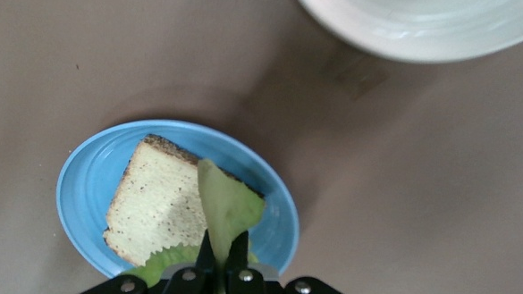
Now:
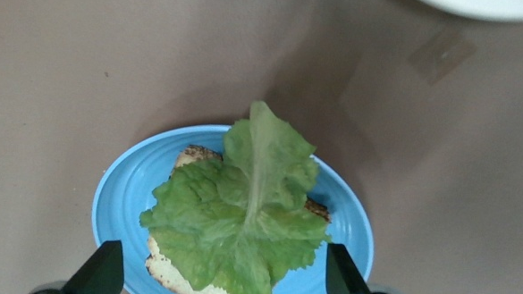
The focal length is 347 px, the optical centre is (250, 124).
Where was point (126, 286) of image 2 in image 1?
[84, 254]
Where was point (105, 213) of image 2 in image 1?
[69, 188]
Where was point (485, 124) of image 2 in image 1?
[394, 136]
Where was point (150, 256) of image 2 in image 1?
[108, 228]
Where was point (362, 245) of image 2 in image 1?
[288, 225]
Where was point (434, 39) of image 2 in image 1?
[357, 65]
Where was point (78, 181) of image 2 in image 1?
[44, 158]
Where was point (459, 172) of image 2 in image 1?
[372, 172]
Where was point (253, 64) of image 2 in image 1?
[208, 70]
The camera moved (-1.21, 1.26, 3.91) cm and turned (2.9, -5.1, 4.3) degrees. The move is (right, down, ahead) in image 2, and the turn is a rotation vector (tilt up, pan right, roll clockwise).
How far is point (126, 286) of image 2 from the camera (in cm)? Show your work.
Same point in image 1: (84, 254)
Lens distortion: small
With the camera's turn undone = (84, 254) rotated by (-2.9, 5.1, -4.3) degrees = (128, 280)
Shift in y = 280 - 286 = -6 px, too small to triangulate
Estimated depth ~ 30.5 cm
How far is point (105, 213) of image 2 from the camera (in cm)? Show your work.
Same point in image 1: (69, 188)
Lens distortion: small
With the camera's turn undone = (69, 188) rotated by (-2.9, 5.1, -4.3) degrees = (111, 215)
Shift in x = 111 - 105 = 6 px, too small to triangulate
Estimated depth ~ 26.7 cm
